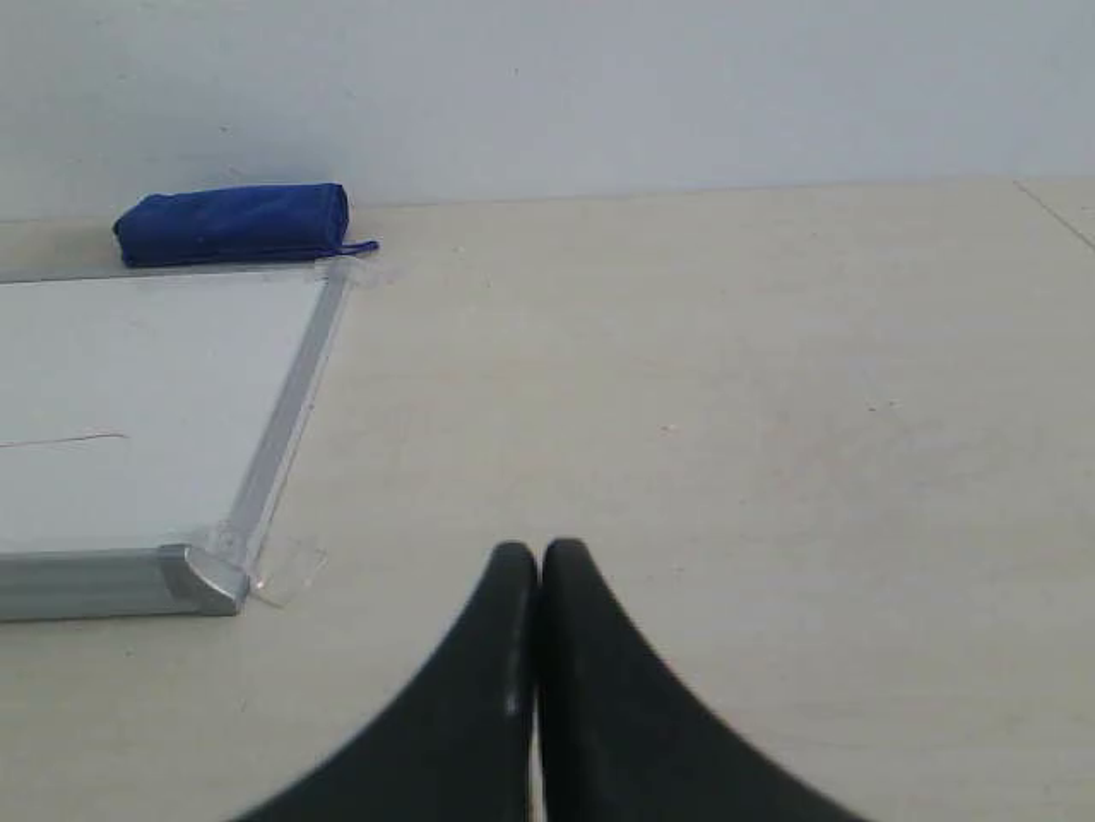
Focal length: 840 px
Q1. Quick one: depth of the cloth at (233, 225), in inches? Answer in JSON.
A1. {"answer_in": 22.6}

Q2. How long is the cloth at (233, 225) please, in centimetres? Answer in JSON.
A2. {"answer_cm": 15.5}

